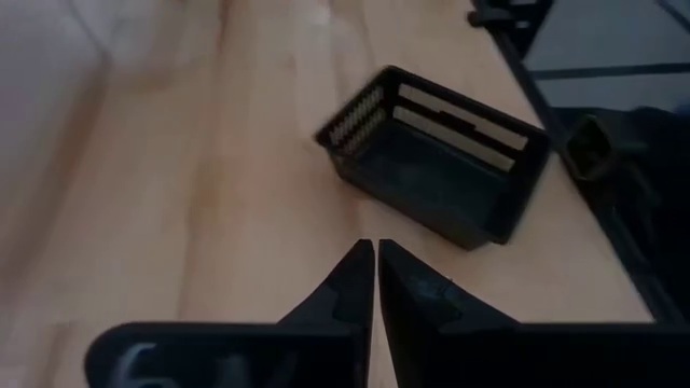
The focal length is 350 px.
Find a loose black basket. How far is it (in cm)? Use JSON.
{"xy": [438, 170], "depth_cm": 31.7}
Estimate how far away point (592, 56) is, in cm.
173.7
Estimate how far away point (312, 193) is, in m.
0.303
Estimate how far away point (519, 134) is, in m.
0.282
